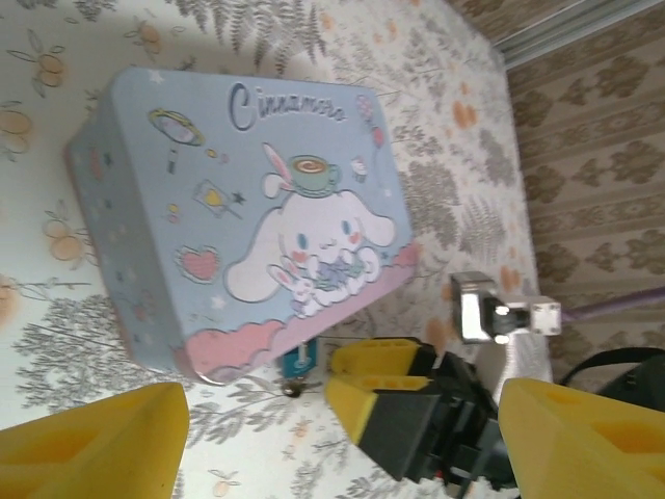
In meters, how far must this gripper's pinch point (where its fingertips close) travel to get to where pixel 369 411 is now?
0.153

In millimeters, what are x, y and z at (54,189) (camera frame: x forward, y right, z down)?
(192, -135, -29)

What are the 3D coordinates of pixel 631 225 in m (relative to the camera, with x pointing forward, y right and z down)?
(0.626, 0.461, -0.039)

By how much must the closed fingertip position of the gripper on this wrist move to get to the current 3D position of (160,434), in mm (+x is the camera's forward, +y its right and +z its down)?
(-13, -37, 3)

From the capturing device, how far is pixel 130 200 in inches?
6.02

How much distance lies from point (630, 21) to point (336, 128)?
0.679m

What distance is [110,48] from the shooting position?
0.724ft

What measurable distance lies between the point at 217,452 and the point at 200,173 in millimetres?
163

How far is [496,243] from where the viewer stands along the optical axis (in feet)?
1.875

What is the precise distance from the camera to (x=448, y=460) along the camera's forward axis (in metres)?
0.233

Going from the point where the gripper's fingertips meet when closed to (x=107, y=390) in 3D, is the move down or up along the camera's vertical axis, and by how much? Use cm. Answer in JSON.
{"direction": "down", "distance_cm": 3.4}

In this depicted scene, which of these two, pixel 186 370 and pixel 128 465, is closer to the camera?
pixel 128 465

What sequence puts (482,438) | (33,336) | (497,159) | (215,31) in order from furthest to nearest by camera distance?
(497,159) → (215,31) → (482,438) → (33,336)

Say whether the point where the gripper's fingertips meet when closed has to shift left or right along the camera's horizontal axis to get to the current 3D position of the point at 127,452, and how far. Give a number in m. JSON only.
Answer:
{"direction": "left", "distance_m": 0.038}

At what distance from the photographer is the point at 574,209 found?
68.2 cm

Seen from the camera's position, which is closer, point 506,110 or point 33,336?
point 33,336

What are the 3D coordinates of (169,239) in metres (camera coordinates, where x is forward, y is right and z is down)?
(0.152, -0.063, -0.004)

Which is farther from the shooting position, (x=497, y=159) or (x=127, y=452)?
(x=497, y=159)

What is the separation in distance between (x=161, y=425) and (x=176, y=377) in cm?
15.2

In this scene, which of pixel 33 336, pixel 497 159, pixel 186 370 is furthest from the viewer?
pixel 497 159

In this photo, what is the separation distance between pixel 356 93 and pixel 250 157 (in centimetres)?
10.2

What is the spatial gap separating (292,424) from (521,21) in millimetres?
739

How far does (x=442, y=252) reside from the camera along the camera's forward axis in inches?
17.92

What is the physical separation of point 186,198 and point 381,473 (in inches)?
11.15

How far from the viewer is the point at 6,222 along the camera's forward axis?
177 millimetres

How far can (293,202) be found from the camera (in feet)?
0.655

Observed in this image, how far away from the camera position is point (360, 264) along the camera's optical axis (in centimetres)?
23.0
